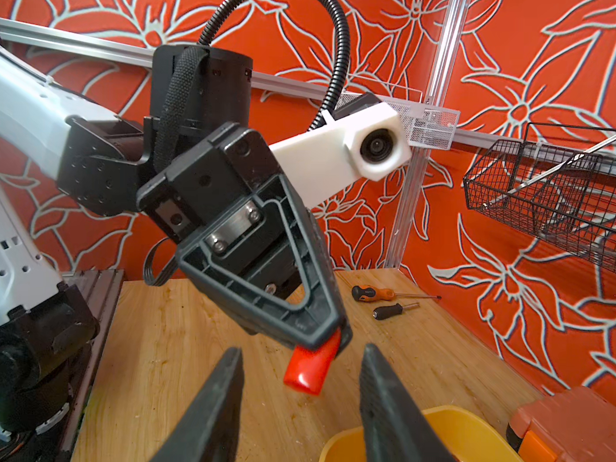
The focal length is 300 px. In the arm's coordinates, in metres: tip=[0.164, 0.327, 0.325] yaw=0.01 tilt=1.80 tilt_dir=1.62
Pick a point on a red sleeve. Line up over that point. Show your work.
Red sleeve: at (309, 369)
Where the gripper would land: (300, 378)
Error right in the image ≈ 0.003 m
Error up in the image ≈ 0.004 m
Image right, in the arm's axes = (cos(yaw), sin(yaw)) = (cos(0.01), sin(0.01)) = (1.000, 0.010)
Image up, in the arm's axes = (-sin(yaw), cos(yaw)) = (-0.010, 1.000)
Move = error right × image right + error up × image up = 0.003 × (1.000, 0.010) + 0.004 × (-0.010, 1.000) = (0.003, 0.004) m
New position = tip + move = (0.164, 0.327) + (0.003, 0.004) = (0.167, 0.331) m
Length of the move = √(0.003² + 0.004²) = 0.005 m
Lined up before the move (within 0.02 m)? 0.005 < 0.02, so yes
